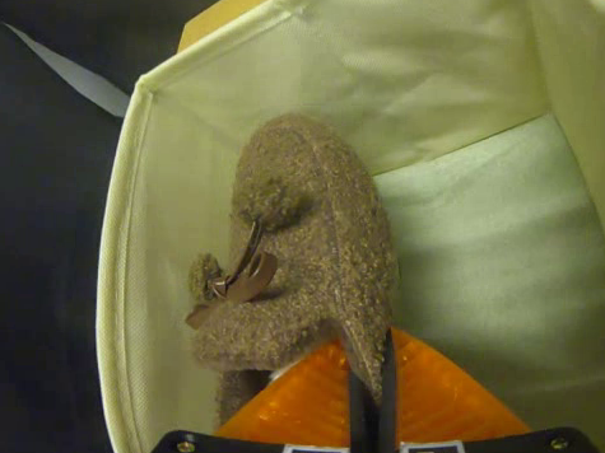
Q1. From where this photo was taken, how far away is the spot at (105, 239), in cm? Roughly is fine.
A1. about 15 cm

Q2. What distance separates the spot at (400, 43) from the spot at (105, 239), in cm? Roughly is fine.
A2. about 16 cm

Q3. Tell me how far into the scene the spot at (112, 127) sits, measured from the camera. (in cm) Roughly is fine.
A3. about 83 cm

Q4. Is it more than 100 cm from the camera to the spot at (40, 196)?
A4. no

